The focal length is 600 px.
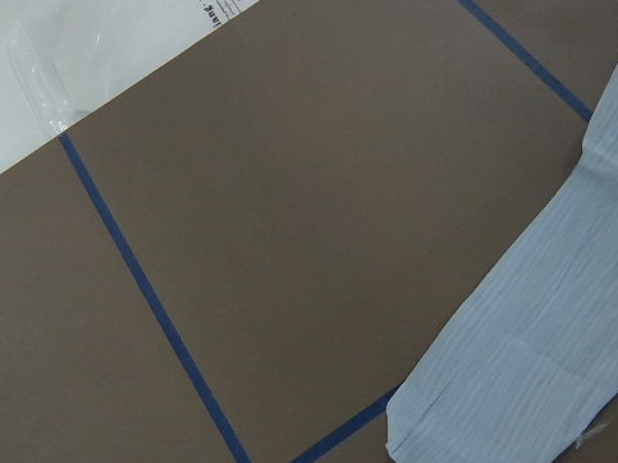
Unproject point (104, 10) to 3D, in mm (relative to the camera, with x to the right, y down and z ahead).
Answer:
(-272, -294, 792)

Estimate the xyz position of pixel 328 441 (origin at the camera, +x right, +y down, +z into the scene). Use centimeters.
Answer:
(1.5, 16.4, 46.2)

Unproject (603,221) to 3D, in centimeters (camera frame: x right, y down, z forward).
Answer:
(23.7, -0.8, 48.0)

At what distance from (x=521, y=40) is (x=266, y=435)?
16.38 inches

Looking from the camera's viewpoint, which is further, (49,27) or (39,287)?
(49,27)

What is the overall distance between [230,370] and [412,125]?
0.27 metres

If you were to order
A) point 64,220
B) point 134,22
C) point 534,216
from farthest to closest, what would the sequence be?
point 134,22 > point 64,220 > point 534,216

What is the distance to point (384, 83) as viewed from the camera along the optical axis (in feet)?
1.84

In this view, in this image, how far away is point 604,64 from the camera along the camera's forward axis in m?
0.53

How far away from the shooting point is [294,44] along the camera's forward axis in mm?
595

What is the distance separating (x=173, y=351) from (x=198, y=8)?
18.34 inches

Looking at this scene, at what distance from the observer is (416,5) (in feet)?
1.91

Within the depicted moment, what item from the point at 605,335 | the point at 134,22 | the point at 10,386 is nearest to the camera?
the point at 605,335

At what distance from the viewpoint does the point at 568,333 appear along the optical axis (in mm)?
456

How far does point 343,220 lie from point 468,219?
0.11 meters

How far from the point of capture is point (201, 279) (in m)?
0.53

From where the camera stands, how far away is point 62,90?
75.8cm

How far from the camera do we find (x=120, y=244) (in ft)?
1.81

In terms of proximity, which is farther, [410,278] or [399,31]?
[399,31]

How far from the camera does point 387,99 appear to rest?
0.55m

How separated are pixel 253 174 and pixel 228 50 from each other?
145 millimetres

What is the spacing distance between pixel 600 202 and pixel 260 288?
29.1 cm

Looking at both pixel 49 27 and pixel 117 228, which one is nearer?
pixel 117 228
